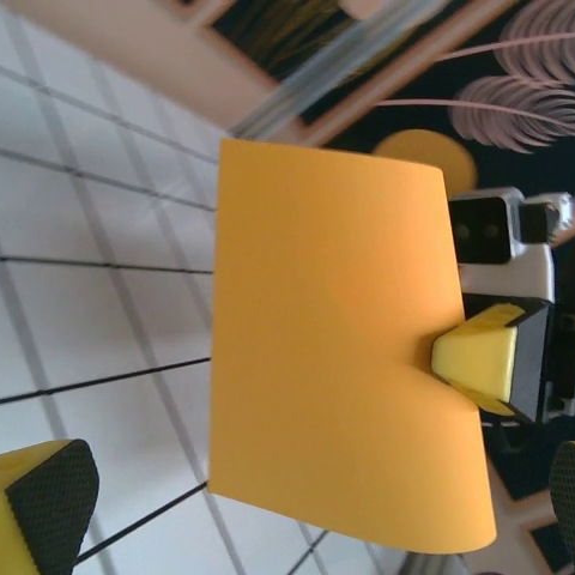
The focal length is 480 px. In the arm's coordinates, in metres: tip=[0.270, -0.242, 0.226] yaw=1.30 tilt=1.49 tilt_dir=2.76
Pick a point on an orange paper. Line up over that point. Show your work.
Orange paper: at (338, 434)
Going straight down, the gripper lands: left of the picture
Offset right in the picture ≈ 0.087 m
Offset up in the picture ≈ 0.090 m
Picture right, in the arm's axes = (cos(yaw), sin(yaw)) = (cos(1.30), sin(1.30)) = (0.267, 0.964)
Picture up, in the arm's axes = (-sin(yaw), cos(yaw)) = (-0.964, 0.267)
Move = offset right × picture right + offset up × picture up = 0.087 × (0.267, 0.964) + 0.090 × (-0.964, 0.267) = (-0.064, 0.108) m
New position = tip + move = (0.270, -0.242) + (-0.064, 0.108) = (0.206, -0.134) m
Length of the move = √((-0.064)² + 0.108²) = 0.126 m
Lined up to begin with (within 0.02 m)? 0.126 ≥ 0.02, so no
